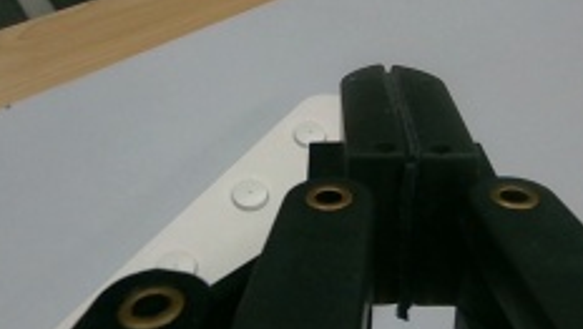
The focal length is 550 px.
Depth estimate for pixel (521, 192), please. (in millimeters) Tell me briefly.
Pixel (521, 192) has a depth from the camera of 76 millimeters.

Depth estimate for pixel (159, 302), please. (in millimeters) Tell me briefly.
Pixel (159, 302) has a depth from the camera of 66 millimeters.

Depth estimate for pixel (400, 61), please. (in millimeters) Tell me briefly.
Pixel (400, 61) has a depth from the camera of 339 millimeters.

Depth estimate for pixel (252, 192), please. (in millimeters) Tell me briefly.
Pixel (252, 192) has a depth from the camera of 227 millimeters.

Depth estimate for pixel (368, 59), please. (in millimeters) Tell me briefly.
Pixel (368, 59) has a depth from the camera of 339 millimeters.

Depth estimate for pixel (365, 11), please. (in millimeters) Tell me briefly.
Pixel (365, 11) has a depth from the camera of 372 millimeters.

